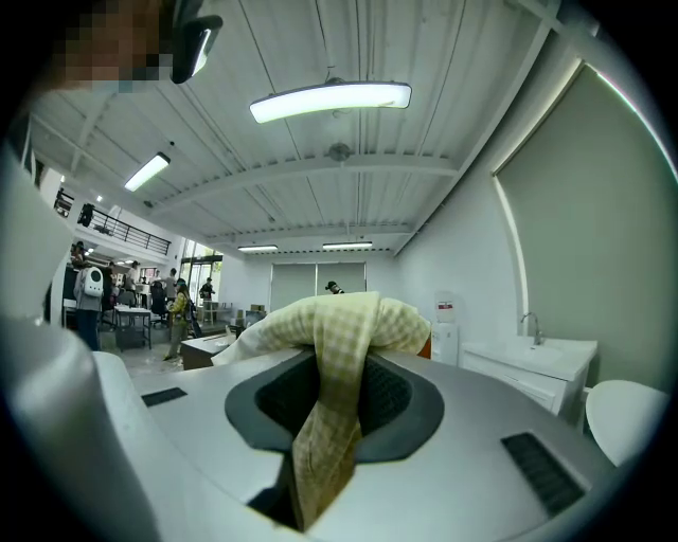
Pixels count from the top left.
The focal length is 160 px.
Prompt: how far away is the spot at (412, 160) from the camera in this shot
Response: I'd say 1566 mm.

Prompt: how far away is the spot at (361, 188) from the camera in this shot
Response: I'd say 2307 mm.

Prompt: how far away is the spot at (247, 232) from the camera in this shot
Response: I'd say 3702 mm.

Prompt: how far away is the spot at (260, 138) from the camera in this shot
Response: I'd say 1341 mm.

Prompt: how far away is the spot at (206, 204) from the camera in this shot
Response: I'd say 2389 mm.

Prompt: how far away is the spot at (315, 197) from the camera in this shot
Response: I'd say 2503 mm.

